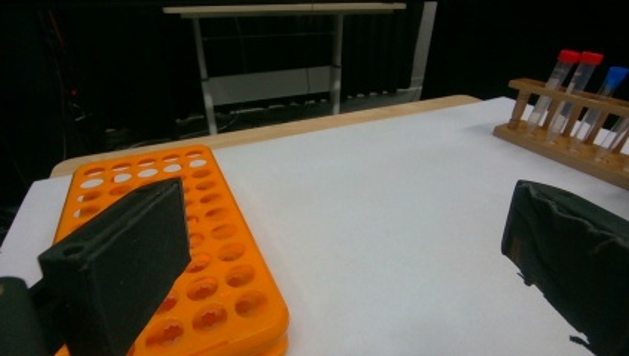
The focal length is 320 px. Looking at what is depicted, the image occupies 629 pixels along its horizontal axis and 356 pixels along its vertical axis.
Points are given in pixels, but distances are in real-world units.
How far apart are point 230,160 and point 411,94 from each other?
2.58 m

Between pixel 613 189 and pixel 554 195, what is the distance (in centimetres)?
41.8

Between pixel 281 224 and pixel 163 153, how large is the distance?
0.473 ft

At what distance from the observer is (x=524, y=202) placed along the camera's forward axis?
0.261ft

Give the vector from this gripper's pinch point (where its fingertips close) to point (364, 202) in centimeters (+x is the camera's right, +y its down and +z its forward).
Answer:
(4.3, 1.8, 23.2)

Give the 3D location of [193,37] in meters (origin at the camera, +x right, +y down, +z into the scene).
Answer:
(-0.597, -0.696, 1.578)

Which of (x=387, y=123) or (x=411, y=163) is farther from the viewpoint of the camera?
(x=387, y=123)

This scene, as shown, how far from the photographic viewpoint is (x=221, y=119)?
2.12m

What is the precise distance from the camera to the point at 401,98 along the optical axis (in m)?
2.61

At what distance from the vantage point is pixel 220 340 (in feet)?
0.53

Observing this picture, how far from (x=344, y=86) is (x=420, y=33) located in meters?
0.78

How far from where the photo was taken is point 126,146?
178.2cm

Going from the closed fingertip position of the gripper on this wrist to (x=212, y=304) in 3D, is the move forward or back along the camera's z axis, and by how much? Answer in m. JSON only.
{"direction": "forward", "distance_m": 0.065}

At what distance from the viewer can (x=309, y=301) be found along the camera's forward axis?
0.24 meters

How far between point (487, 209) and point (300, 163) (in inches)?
8.70

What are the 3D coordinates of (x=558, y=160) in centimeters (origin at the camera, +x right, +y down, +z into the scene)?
(32.6, -2.4, 42.8)

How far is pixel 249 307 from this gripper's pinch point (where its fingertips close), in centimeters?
10.4

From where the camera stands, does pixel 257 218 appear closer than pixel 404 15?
Yes

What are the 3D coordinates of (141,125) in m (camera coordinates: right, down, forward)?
(-0.934, -0.290, 1.729)

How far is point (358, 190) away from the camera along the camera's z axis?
0.36 m

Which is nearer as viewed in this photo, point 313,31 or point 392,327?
point 392,327

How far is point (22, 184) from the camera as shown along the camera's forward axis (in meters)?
1.18

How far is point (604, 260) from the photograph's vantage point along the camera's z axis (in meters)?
0.06

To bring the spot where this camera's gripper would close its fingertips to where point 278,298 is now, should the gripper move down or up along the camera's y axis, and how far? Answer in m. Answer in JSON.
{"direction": "down", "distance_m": 0.061}

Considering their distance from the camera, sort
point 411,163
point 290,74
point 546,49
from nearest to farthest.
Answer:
point 411,163 → point 546,49 → point 290,74

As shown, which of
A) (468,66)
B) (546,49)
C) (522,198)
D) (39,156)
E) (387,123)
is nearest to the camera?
(522,198)

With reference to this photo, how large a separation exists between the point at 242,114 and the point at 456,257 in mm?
2083
